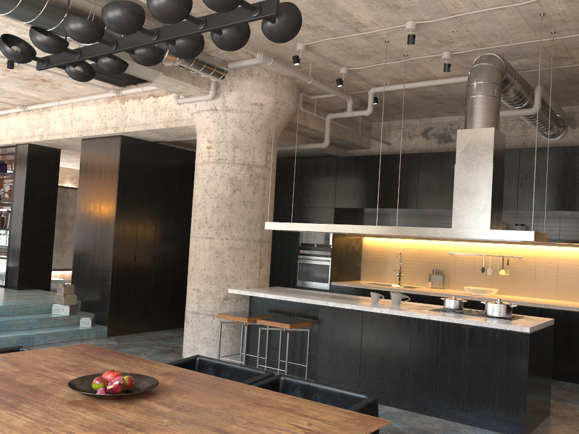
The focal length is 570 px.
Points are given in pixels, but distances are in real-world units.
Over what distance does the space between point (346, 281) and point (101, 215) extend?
412 cm

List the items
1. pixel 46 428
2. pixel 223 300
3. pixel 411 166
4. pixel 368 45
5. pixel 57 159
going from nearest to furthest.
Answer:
pixel 46 428, pixel 368 45, pixel 223 300, pixel 411 166, pixel 57 159

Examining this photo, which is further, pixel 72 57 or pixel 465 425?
pixel 465 425

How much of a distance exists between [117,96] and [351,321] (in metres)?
5.00

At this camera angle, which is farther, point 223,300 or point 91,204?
point 91,204

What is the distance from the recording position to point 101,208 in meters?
8.73

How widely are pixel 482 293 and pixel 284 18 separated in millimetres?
6666

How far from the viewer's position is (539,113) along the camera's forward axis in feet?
23.3

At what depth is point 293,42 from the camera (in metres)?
6.36

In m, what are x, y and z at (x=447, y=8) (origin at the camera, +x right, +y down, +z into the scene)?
(1.46, -1.92, 5.21)

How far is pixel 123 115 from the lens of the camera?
8363 millimetres

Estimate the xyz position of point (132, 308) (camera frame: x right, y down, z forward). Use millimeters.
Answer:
(-2425, 1414, 8805)

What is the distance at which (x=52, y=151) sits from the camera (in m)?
10.4

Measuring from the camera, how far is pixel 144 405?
8.73 ft

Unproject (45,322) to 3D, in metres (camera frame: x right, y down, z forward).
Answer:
(-3.43, 1.48, 8.03)

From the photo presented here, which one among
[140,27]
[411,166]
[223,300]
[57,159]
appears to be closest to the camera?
[140,27]

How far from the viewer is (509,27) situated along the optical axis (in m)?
5.55

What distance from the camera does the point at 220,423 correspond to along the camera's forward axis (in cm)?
246

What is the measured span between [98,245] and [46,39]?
6160mm

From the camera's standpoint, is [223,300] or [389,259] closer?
[223,300]

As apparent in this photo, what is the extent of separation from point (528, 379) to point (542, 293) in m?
3.82

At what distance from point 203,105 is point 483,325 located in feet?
13.8

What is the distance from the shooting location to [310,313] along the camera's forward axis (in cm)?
658
